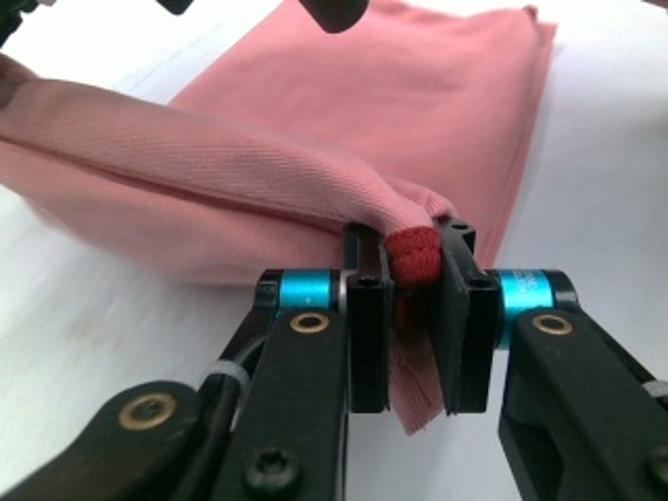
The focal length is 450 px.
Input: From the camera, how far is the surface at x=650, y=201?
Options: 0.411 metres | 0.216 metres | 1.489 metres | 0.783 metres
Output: 0.216 metres
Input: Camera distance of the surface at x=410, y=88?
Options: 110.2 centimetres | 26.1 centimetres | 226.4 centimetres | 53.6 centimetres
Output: 26.1 centimetres
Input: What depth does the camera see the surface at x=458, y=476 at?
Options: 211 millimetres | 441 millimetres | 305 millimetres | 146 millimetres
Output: 146 millimetres
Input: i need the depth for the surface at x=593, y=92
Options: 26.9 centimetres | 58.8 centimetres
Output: 26.9 centimetres
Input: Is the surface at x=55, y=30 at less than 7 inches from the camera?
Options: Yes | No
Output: No
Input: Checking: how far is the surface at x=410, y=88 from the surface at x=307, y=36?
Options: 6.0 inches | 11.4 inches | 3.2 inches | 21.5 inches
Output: 3.2 inches
